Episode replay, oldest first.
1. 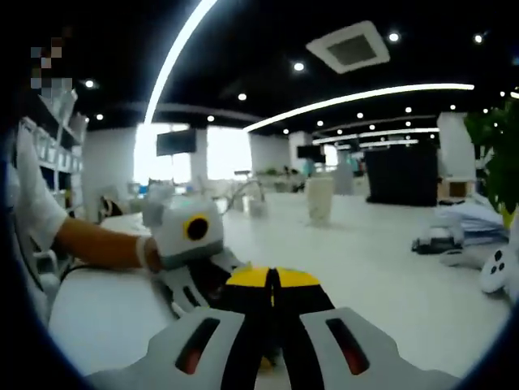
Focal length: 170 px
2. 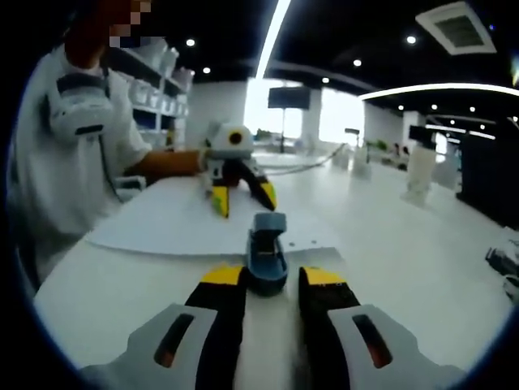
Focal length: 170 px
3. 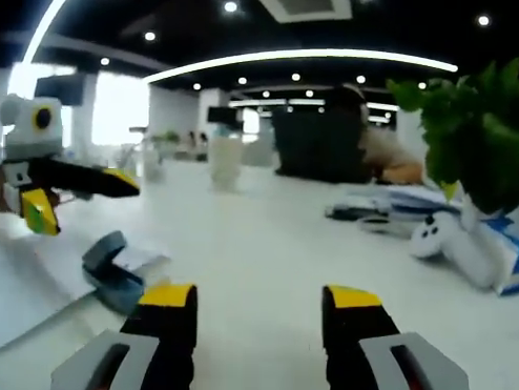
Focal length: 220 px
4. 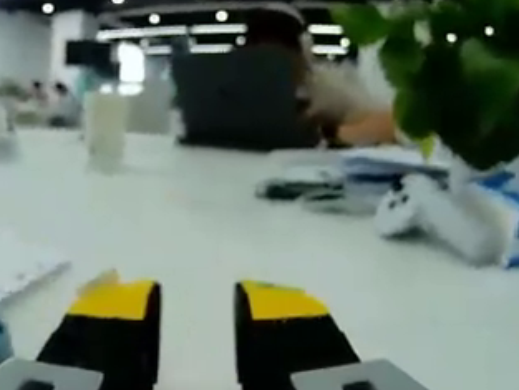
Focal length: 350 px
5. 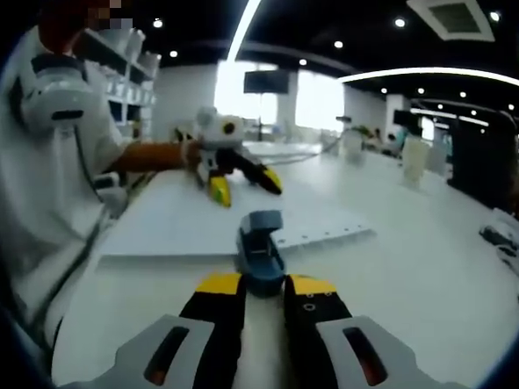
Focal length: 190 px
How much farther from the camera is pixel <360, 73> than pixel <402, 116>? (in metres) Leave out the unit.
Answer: 0.75
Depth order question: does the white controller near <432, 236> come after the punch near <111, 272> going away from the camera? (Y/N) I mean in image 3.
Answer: Y
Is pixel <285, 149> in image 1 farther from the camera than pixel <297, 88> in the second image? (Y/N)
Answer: Y
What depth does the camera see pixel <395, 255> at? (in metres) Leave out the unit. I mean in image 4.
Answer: 0.28
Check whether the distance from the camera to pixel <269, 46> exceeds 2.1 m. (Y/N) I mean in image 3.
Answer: Y
